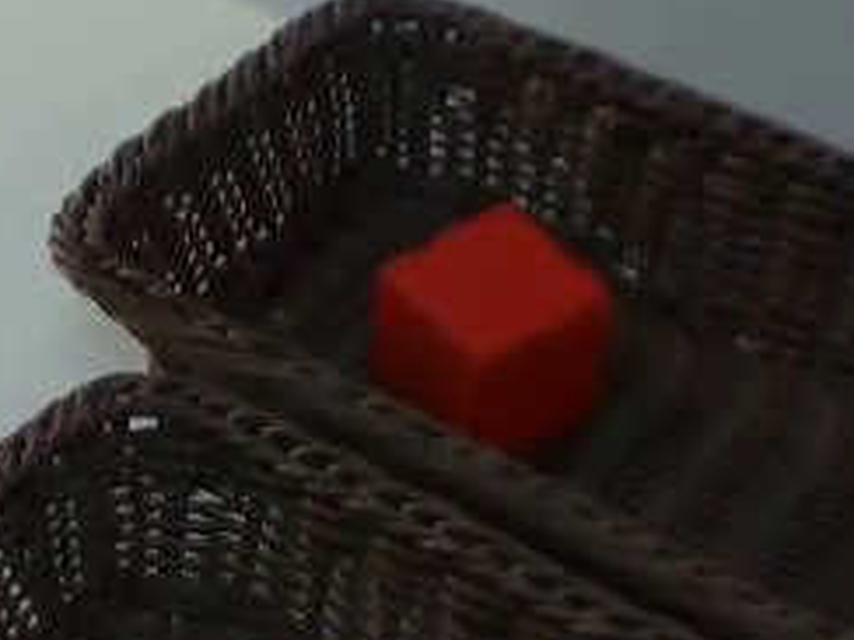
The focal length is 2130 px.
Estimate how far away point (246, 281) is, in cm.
68.2
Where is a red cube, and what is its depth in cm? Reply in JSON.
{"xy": [495, 316], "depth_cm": 59.7}
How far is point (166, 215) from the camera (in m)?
0.646
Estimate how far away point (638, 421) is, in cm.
64.6
